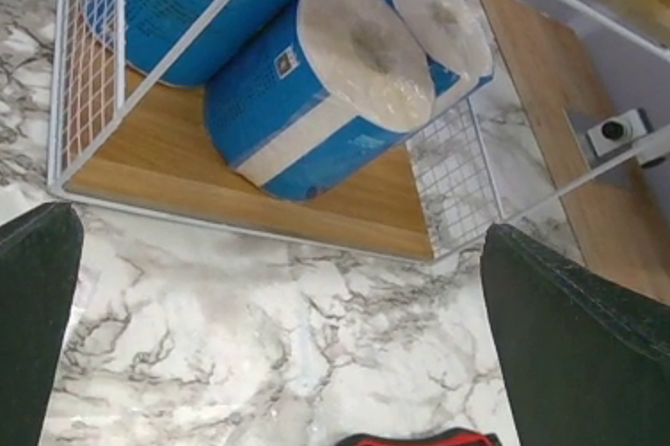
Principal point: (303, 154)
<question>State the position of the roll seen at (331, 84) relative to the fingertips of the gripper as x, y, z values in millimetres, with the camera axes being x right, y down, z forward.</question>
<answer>22, -57, 232</answer>
